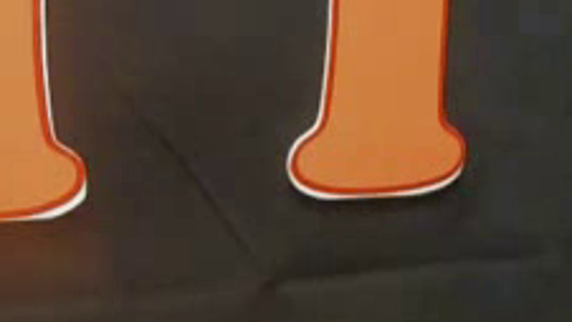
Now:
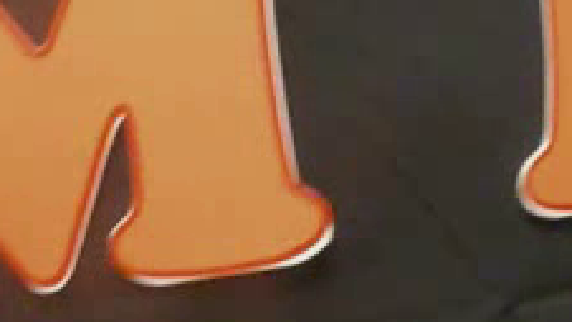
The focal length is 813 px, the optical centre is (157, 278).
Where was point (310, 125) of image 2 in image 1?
[73, 87]
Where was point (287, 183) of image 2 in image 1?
[44, 140]
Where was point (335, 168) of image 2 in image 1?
[97, 131]
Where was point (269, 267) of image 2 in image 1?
[22, 219]
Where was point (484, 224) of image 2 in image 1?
[250, 200]
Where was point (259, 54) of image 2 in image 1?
[30, 14]
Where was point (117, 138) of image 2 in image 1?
out of view
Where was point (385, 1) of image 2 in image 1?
out of view
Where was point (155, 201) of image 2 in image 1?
out of view
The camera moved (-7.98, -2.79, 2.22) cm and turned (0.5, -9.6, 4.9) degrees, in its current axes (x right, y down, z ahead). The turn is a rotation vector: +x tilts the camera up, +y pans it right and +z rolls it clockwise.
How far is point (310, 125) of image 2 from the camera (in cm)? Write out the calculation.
In image 1: (73, 87)
Lens distortion: too large to triangulate
Estimated depth ≈ 52.4 cm
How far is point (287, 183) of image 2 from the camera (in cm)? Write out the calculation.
In image 1: (44, 140)
Lens distortion: too large to triangulate
Estimated depth ≈ 52.9 cm
